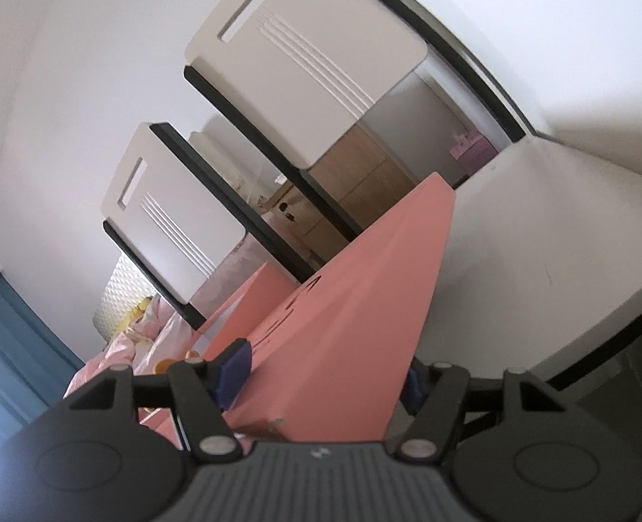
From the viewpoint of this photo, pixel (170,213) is 67.3 centimeters away.
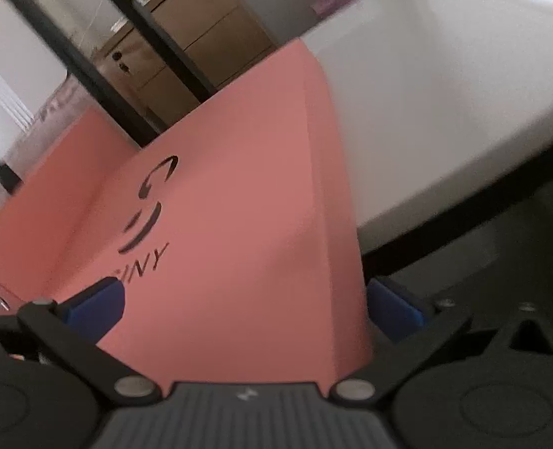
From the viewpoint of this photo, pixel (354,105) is 25.7 centimeters away.
